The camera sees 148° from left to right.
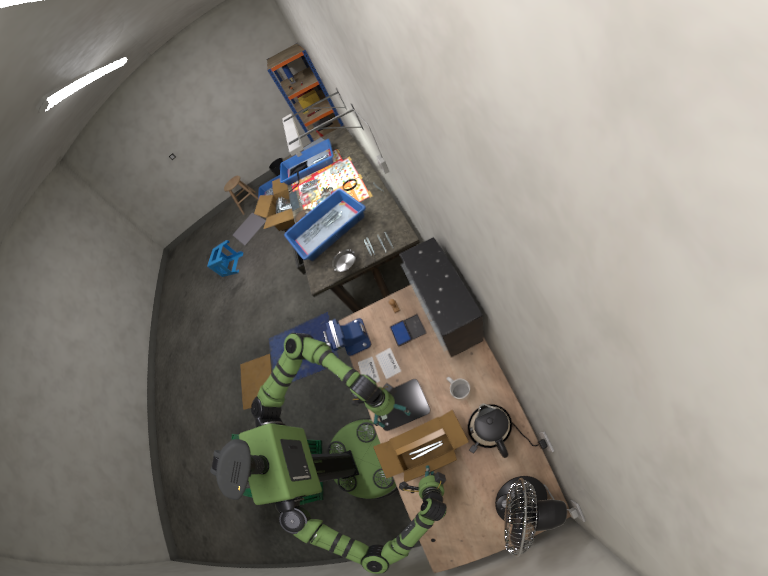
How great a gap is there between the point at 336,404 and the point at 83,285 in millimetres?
3453

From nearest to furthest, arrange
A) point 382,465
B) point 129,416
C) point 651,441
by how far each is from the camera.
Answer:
point 651,441 → point 382,465 → point 129,416

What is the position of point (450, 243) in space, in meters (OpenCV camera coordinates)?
(0.241, -0.161, 1.052)

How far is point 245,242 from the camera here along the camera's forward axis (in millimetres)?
3496

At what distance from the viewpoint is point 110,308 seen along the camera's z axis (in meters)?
2.671

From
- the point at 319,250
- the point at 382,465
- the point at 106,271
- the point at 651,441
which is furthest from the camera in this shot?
the point at 106,271

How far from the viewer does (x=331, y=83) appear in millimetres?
1911

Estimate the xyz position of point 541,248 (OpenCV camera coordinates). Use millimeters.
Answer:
(236, -59, 400)

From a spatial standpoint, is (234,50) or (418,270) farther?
(234,50)

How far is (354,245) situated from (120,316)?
3.455m

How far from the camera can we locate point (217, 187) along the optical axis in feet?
12.626

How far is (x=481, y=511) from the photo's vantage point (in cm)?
89.2

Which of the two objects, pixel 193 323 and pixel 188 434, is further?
pixel 193 323

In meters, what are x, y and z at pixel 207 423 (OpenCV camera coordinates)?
(-1.771, 1.360, 2.409)

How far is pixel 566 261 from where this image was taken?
34.4 cm

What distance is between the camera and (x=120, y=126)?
7.908 feet

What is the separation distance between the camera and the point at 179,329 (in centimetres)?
319.4

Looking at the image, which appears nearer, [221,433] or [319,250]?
[319,250]

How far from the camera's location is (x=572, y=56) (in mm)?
152

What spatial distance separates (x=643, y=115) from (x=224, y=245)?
377.4 cm

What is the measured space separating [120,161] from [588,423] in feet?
16.902

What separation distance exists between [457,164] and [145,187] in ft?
15.560

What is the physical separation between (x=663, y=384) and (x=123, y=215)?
5.597m
